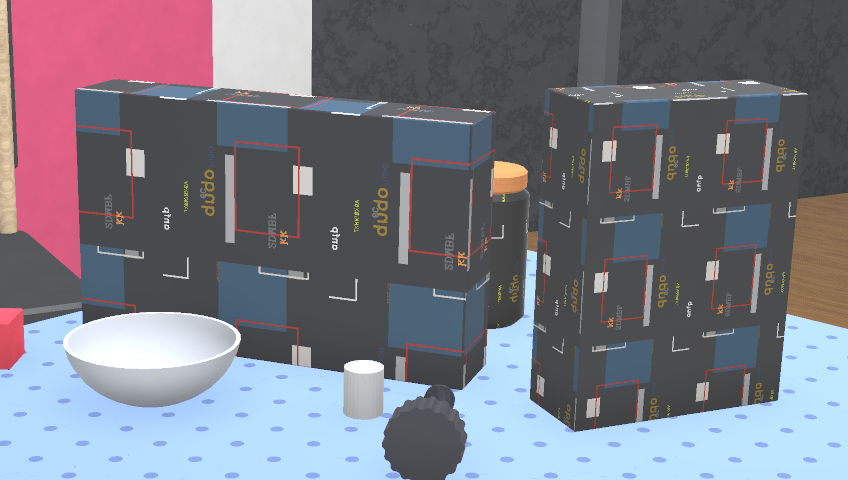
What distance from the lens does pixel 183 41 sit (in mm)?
2921

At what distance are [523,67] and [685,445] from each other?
314.4cm

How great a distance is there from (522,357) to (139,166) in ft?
1.018

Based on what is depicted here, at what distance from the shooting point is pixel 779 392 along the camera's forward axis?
3.298 feet

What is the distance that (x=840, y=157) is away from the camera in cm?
469.8

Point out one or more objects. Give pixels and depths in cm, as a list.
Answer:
- cap (363,389): 92.9 cm
- bolt (425,436): 83.4 cm

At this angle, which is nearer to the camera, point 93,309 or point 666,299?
point 666,299

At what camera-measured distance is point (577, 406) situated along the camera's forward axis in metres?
0.920

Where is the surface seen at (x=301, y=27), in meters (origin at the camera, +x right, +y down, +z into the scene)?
(-0.302, -0.524, 3.555)

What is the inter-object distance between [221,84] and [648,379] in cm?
257.6

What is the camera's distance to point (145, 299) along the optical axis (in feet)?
3.469

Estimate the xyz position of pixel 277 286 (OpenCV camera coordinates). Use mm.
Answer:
(-103, 33, 1019)

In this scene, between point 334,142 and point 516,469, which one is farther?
point 334,142

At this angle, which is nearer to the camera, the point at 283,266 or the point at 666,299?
the point at 666,299

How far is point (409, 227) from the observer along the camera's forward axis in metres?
0.975

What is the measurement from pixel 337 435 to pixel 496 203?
0.852 feet

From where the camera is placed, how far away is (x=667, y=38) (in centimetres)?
422.1

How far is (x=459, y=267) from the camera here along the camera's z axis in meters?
0.970
